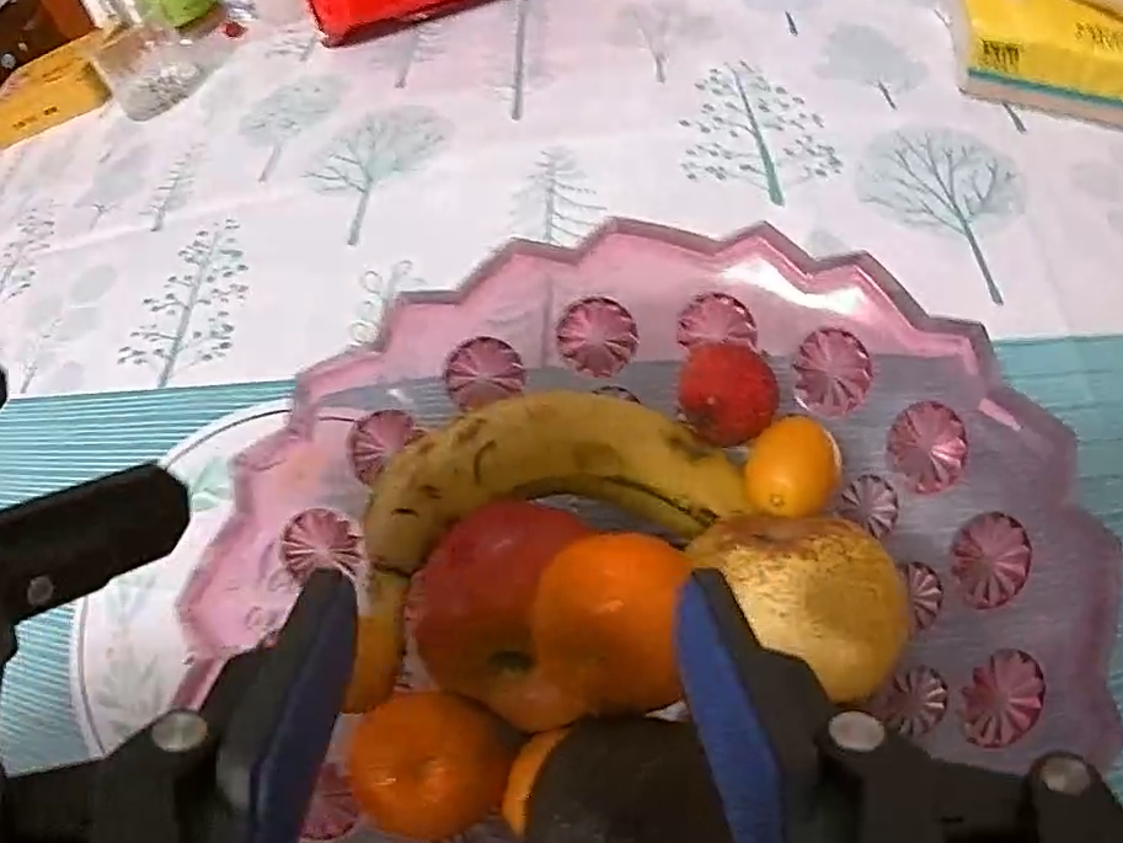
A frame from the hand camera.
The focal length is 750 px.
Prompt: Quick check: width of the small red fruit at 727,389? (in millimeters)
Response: 33 mm

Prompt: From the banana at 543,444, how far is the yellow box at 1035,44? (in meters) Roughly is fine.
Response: 0.36 m

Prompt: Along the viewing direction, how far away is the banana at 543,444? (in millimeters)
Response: 242 mm

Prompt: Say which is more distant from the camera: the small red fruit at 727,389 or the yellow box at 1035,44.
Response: The yellow box

